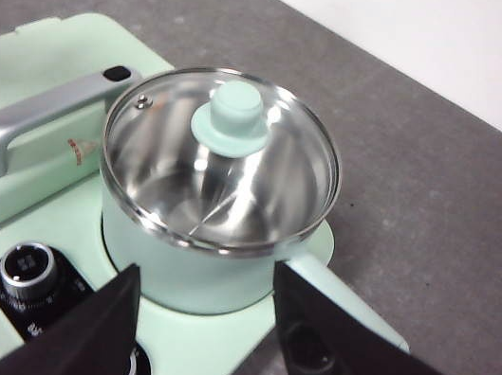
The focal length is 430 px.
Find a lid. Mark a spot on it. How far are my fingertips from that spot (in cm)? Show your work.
Where the fingertips would meet: pixel (209, 277), depth ≈ 12.3 cm
Lid: pixel (258, 176), depth ≈ 32.2 cm
Ahead = object depth - fingertip depth = 32.2 - 12.3 = 19.9 cm
Right of the fingertips ≈ 3.9 cm
Down from the fingertips ≈ -2.8 cm
Total distance = sqrt(ahead^2 + right^2 + down^2) = sqrt(19.9^2 + 3.9^2 + (-2.8)^2) = 20.5 cm
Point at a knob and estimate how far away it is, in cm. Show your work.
Pixel: (28, 268)
Edges: (22, 242), (34, 299)
Span in the image = sqrt((34 - 22)^2 + (299 - 242)^2) = 58 px
Physical span ≈ 3.8 cm
Distance from the camera = focal length * physical span / span in the image = 430 * 3.8 / 58 = 28.2 cm
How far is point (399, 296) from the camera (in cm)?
39.9
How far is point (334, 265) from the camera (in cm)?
40.9
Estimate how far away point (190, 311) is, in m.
0.293
